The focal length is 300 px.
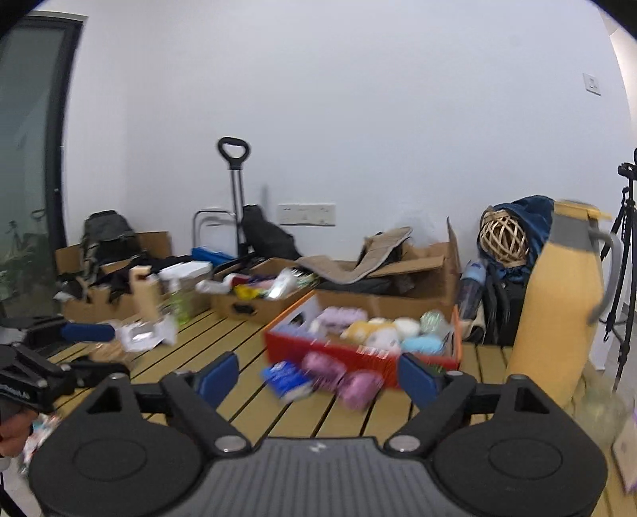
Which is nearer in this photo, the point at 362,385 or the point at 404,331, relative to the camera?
the point at 362,385

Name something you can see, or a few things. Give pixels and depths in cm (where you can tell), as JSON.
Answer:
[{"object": "tripod", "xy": [625, 255]}, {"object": "tall yellow jug", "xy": [557, 298], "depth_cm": 30.5}, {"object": "red box", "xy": [287, 346], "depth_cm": 48.8}, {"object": "wicker ball", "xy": [504, 239], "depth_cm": 82.8}, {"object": "blue packet", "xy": [287, 378], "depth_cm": 44.0}]

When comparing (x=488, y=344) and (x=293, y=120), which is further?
(x=293, y=120)

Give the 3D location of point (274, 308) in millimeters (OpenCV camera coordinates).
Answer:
(-101, 49, 658)

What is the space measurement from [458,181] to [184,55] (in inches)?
62.30

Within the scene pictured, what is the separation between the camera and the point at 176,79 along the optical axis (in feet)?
3.986

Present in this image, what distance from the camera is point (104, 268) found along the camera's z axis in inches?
49.21

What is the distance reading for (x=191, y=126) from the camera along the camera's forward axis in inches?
50.23

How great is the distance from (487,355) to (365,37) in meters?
1.237

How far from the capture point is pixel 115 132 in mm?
1459

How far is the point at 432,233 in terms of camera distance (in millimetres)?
1033

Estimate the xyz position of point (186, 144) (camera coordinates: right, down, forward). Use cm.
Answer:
(-70.6, -75.4, 131.6)

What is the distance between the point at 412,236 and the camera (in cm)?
104.8

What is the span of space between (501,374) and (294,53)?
1390mm

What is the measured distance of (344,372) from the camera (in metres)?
0.447

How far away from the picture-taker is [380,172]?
1065 mm

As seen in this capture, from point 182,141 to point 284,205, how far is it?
0.721 metres

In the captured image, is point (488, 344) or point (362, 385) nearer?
point (362, 385)
